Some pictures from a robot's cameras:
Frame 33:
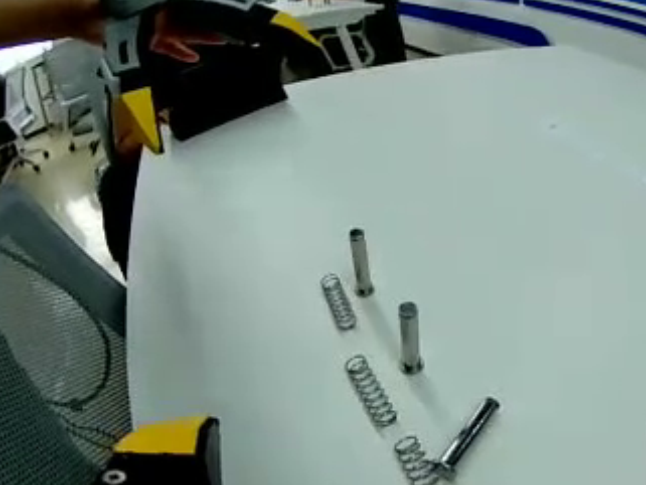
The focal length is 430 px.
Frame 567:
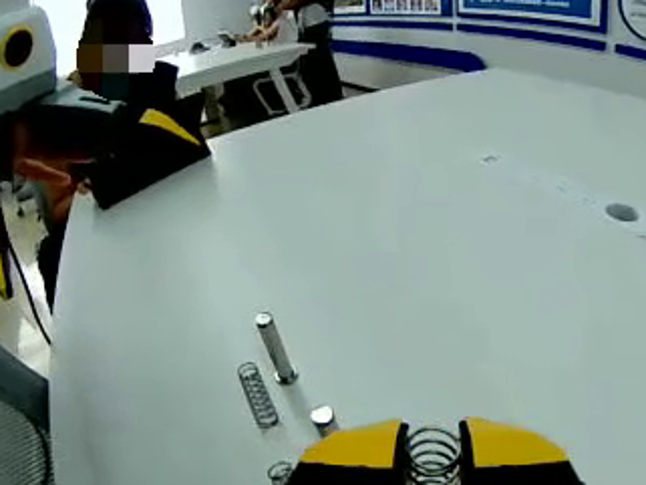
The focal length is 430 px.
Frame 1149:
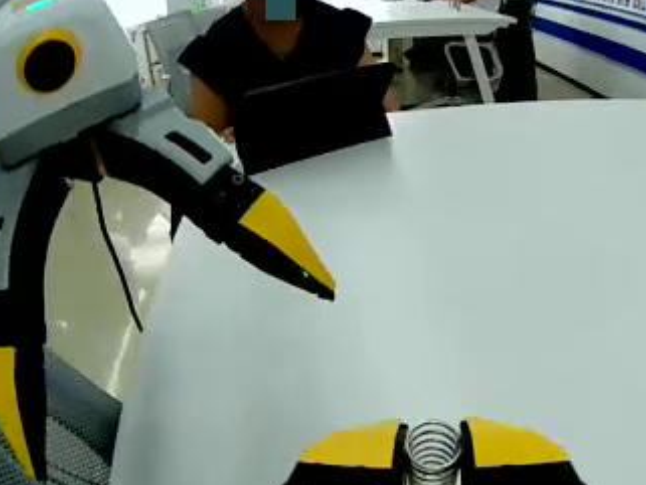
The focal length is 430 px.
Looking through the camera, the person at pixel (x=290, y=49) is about 0.823 m away.
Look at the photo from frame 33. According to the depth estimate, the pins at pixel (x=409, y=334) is 0.254 m from the camera.
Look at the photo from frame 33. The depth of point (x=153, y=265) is 0.427 m.
